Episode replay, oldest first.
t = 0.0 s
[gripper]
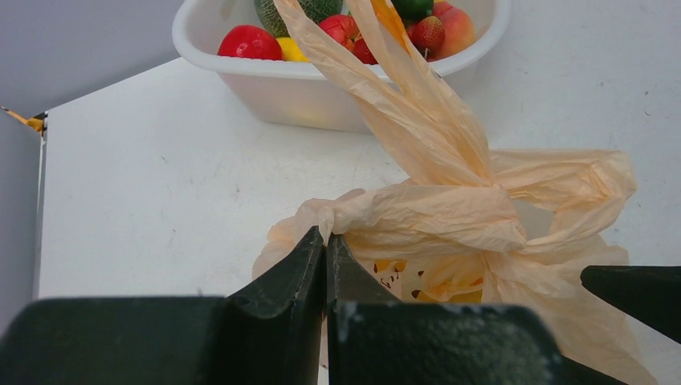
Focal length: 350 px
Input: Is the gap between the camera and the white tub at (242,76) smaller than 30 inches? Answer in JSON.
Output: {"estimate": true}
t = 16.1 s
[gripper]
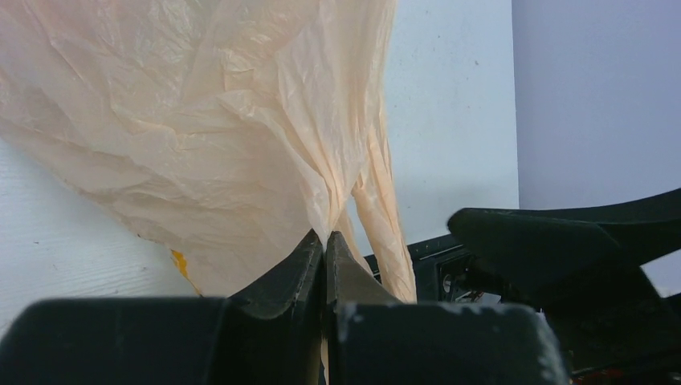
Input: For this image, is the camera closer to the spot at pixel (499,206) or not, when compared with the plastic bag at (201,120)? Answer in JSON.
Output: {"estimate": false}
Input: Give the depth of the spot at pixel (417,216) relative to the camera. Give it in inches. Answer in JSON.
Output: {"estimate_in": 21.5}
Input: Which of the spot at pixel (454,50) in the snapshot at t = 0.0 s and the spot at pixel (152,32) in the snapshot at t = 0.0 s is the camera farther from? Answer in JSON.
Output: {"estimate": "spot at pixel (152,32) in the snapshot at t = 0.0 s"}
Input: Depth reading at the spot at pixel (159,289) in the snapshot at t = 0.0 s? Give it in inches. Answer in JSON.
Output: {"estimate_in": 16.5}
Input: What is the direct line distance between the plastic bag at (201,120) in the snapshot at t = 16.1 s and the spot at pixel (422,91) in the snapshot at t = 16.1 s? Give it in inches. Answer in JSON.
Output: {"estimate_in": 15.7}
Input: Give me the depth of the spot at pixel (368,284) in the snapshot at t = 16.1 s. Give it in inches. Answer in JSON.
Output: {"estimate_in": 3.4}
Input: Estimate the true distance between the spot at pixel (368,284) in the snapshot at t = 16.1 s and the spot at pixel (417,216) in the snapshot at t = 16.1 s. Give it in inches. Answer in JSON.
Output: {"estimate_in": 18.7}
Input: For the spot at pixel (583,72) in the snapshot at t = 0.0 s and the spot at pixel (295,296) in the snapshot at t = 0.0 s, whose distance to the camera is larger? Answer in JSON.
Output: {"estimate": "spot at pixel (583,72) in the snapshot at t = 0.0 s"}
